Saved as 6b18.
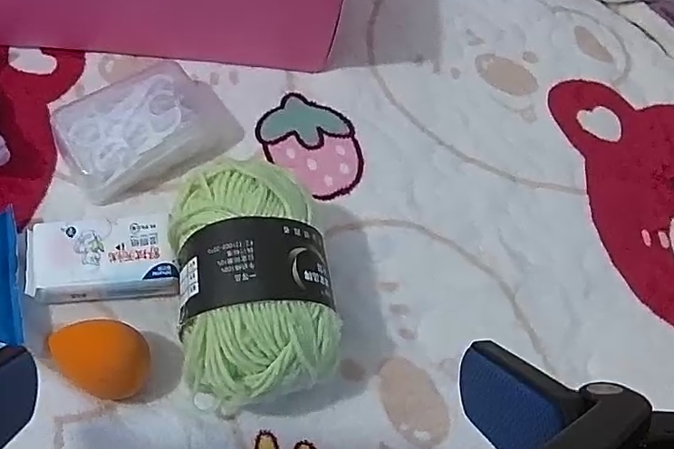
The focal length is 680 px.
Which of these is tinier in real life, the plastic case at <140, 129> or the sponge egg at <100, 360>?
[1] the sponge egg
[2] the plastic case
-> 1
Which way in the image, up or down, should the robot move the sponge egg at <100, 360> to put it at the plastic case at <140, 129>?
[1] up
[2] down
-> 1
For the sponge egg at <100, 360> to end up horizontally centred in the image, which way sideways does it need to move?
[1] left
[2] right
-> 2
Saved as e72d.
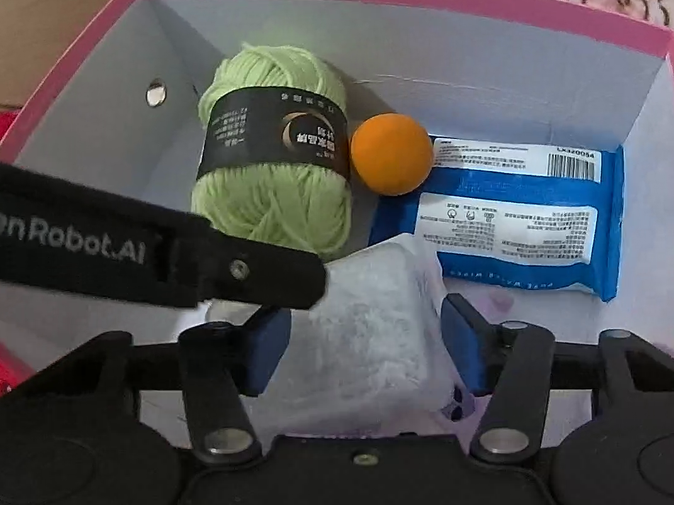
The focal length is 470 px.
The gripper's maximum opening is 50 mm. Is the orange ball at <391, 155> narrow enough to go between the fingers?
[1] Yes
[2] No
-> 1
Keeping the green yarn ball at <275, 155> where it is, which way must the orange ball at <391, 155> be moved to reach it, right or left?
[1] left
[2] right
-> 1
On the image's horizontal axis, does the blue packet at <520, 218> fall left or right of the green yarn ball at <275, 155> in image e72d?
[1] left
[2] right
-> 2
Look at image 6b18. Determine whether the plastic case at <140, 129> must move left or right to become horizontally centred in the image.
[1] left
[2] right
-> 2
